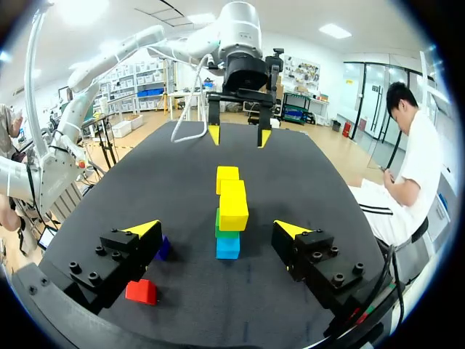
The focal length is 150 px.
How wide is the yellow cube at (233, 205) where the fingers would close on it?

about 1.2 inches

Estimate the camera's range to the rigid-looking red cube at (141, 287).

about 4.7 inches

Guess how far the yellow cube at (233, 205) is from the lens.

about 6.5 inches

